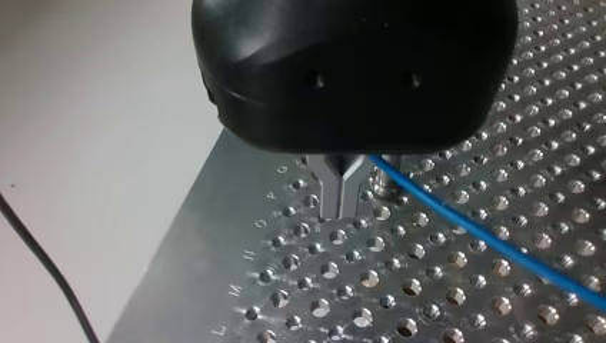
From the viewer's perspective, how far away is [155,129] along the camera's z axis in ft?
0.973

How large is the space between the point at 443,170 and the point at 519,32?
0.161m

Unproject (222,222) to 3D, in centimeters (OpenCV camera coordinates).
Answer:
(-4.7, 2.1, 24.0)

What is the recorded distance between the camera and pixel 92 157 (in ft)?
0.930

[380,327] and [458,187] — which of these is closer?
[380,327]

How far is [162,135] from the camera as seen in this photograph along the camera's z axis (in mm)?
293

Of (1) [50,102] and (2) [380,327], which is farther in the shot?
(1) [50,102]

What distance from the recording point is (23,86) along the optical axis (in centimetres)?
34.0

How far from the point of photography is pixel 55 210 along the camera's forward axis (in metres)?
0.258

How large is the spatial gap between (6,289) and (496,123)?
297 millimetres

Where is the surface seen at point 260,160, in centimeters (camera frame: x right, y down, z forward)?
(-2.9, -1.5, 26.8)

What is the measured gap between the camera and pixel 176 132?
294mm

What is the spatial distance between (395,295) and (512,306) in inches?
2.08

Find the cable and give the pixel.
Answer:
(493, 239)

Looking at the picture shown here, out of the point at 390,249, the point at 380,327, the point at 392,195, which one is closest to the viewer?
the point at 380,327

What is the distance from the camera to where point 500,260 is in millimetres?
215

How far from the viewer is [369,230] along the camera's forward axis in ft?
0.758

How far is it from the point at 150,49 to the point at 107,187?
15.0 centimetres
